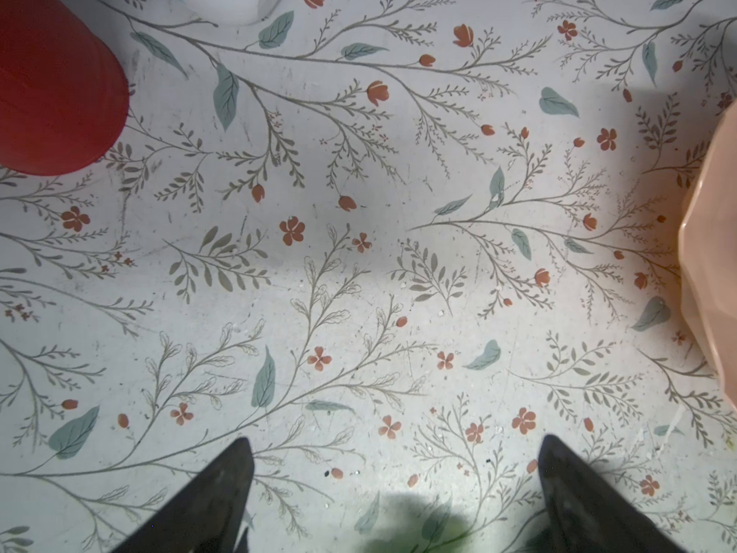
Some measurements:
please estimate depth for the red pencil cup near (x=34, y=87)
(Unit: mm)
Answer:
The image puts the red pencil cup near (x=34, y=87) at a depth of 159 millimetres.
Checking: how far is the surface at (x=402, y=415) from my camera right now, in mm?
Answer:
The surface at (x=402, y=415) sits 204 millimetres from the camera.
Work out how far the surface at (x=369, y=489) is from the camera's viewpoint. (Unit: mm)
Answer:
The surface at (x=369, y=489) lies at roughly 202 millimetres from the camera.
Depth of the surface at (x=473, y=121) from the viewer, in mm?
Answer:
The camera sees the surface at (x=473, y=121) at a depth of 214 millimetres.
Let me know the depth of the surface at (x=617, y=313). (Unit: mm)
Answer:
The surface at (x=617, y=313) lies at roughly 210 millimetres from the camera.
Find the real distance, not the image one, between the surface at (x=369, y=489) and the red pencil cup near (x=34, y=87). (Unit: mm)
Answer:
Measured point to point, the surface at (x=369, y=489) and the red pencil cup near (x=34, y=87) are 266 millimetres apart.
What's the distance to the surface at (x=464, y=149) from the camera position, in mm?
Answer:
The camera sees the surface at (x=464, y=149) at a depth of 213 millimetres.
